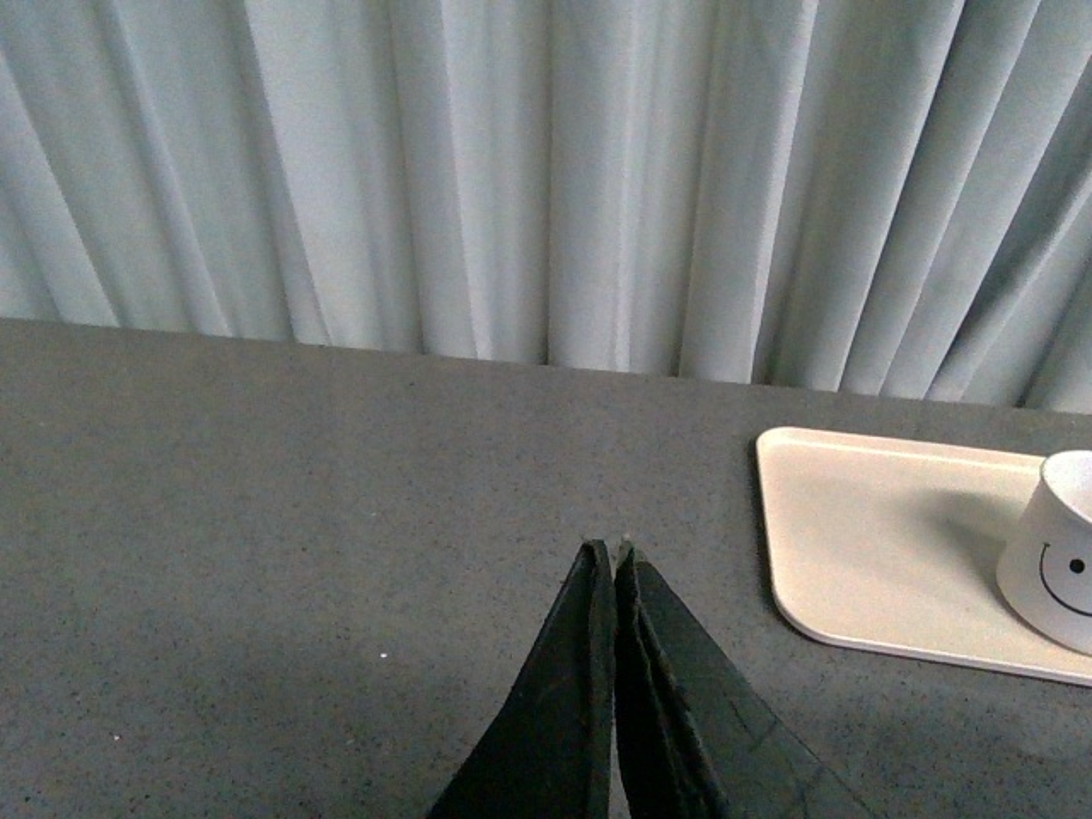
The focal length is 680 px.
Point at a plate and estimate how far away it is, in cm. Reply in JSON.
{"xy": [869, 548], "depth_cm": 47.1}
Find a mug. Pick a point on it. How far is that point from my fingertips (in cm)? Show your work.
Where the fingertips would meet: pixel (605, 563), depth ≈ 10.2 cm
Mug: pixel (1062, 555), depth ≈ 37.7 cm
Forward = object depth - fingertip depth = 37.7 - 10.2 = 27.5 cm
Right of the fingertips ≈ 28.0 cm
Down from the fingertips ≈ 5.5 cm
Distance = √(forward² + right² + down²) = √(27.5² + 28.0² + 5.5²) = 39.6 cm
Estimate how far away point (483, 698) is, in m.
0.360
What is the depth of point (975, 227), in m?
0.559
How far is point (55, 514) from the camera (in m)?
0.491
